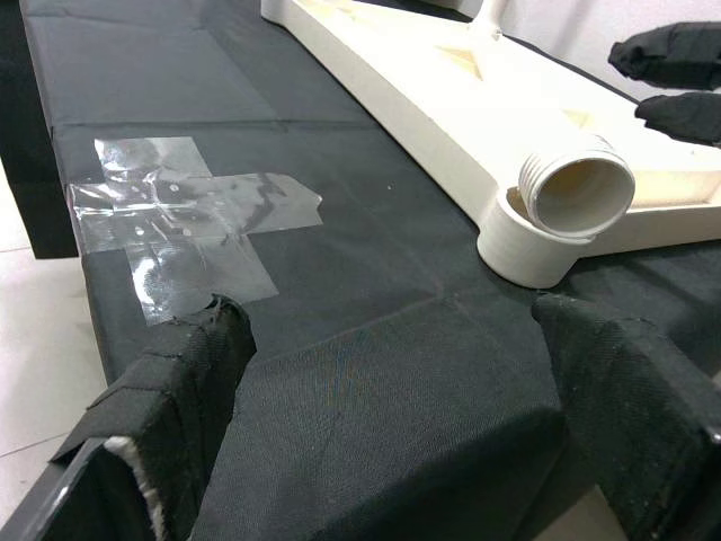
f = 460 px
Q1. How much distance separates the camera from pixel (385,470)?
A1. It's 16.0 cm away.

Q2. Pixel (415,419) and pixel (367,262): which one is nearer to the camera?
A2. Pixel (415,419), I think.

Q3. Pixel (389,202) is how far from the camera?
A3. 29.3 cm, roughly.

Q4. how far is pixel (699,440) from pixel (312,136) in real life
A4. 30.8 cm or so.

Q5. Depth-wise, pixel (312,136) or pixel (481,269): which comes first?
A5. Pixel (481,269) is nearer the lens.

Q6. From this vantage point, how far off is pixel (699,440)?
A6. 5.9 cm from the camera.

